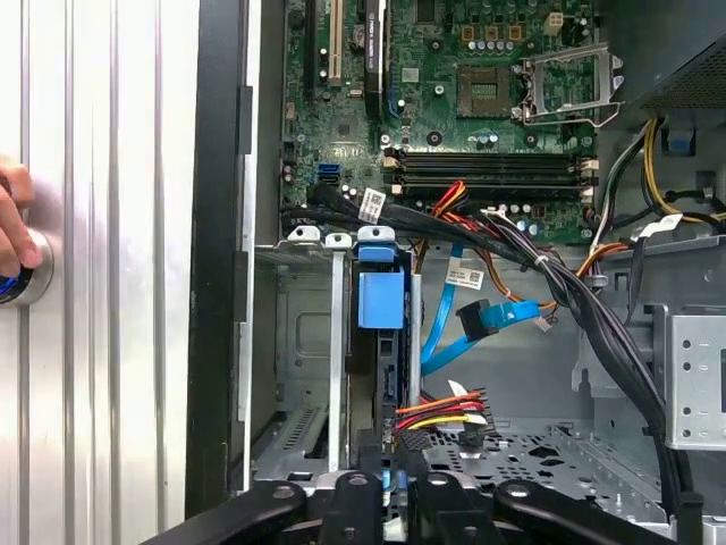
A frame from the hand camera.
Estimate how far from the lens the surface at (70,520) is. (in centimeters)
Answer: 37.8 cm
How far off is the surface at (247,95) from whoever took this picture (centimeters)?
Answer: 20.5 cm
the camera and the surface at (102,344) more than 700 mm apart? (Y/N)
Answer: N
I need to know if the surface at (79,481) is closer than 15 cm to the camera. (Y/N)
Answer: N
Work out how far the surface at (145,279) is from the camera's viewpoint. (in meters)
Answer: 0.378 m
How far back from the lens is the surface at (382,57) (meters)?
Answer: 0.288 m
